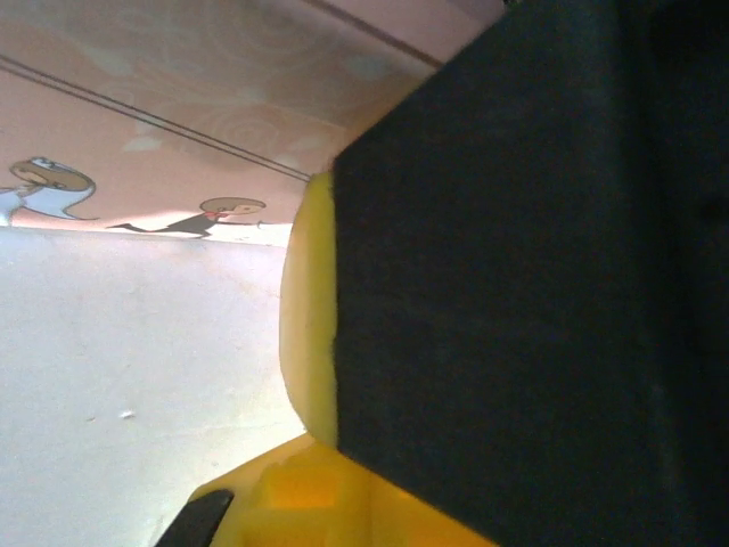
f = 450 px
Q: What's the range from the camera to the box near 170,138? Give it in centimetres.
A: 6.7 cm from the camera.
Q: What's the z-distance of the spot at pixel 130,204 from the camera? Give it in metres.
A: It's 0.090 m away.
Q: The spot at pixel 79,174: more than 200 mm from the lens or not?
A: No.
